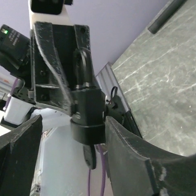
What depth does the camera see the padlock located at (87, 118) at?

Around 15.3 cm

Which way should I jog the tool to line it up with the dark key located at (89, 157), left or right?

Right

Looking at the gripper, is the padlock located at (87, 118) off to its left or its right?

Right

